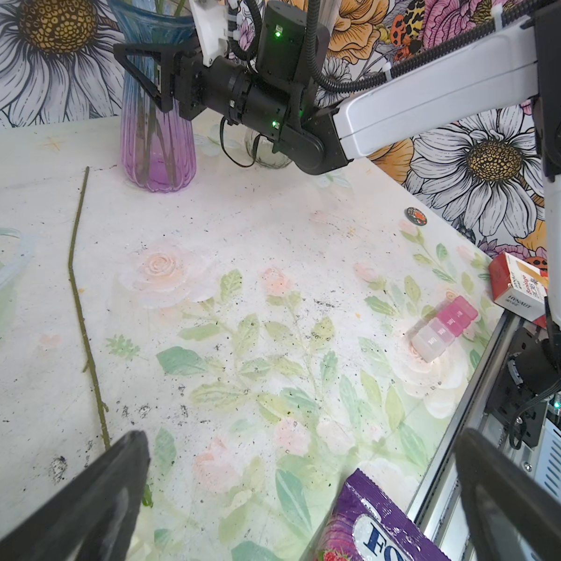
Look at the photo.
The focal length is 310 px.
Putting the purple vase and the pink bloom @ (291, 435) in a lunchbox without changing their sideways order in the image, on which side does the purple vase end up: left or right? Format: JSON
Answer: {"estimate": "left"}
A tray lid slides in from the camera's right side. Which is hidden first: the purple vase or the pink bloom? Format: JSON
Answer: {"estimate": "the pink bloom"}
If you cropped rows off the top of the photo one at a time, which of the purple vase or the pink bloom would disappear first? Format: JSON
Answer: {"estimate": "the purple vase"}
